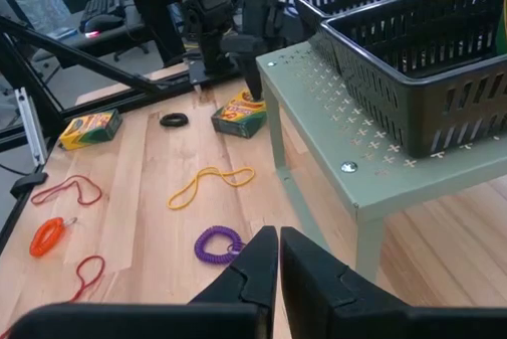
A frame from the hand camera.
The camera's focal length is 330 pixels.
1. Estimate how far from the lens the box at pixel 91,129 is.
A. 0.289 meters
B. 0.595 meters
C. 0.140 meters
B
